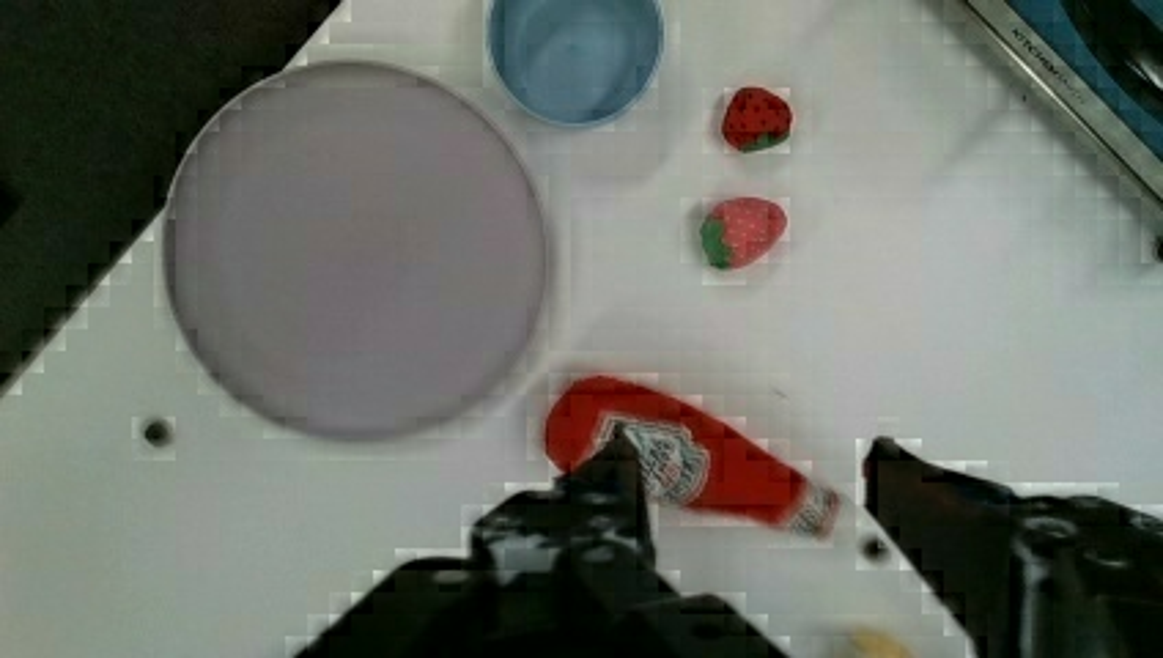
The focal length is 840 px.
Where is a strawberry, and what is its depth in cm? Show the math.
Location: (744, 226)
Edge pixels: (709, 261), (769, 201)
Apparent span = √((769 - 709)² + (261 - 201)²) = 85 px
True span ≈ 5.6 cm
Depth = focal length × true span / apparent span = 840 × 5.6 / 85 = 55.3 cm
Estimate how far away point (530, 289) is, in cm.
56.9
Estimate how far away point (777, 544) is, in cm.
57.6
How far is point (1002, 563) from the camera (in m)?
0.13
